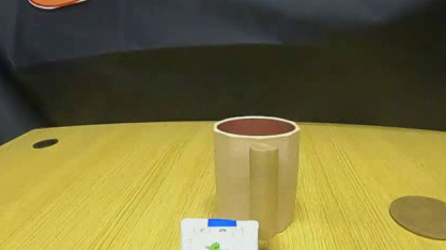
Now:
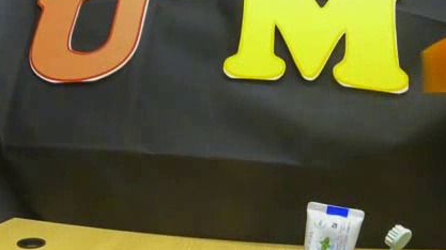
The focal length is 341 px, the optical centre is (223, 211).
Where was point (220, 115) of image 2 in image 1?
[202, 10]
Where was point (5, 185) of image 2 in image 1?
[24, 104]
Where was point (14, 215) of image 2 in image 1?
[33, 127]
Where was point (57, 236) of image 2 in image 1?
[68, 134]
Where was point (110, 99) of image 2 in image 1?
[102, 13]
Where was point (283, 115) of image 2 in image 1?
[262, 3]
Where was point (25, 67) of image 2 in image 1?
[23, 2]
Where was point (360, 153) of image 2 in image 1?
[343, 33]
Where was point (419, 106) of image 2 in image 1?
out of view
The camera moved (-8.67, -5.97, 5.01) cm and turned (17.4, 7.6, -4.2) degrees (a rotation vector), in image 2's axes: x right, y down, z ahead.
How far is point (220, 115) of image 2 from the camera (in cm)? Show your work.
Same point in image 1: (202, 10)
Lens distortion: too large to triangulate
Estimated depth ~ 58.5 cm
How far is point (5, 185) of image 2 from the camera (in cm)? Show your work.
Same point in image 1: (24, 104)
Lens distortion: too large to triangulate
Estimated depth ~ 64.2 cm
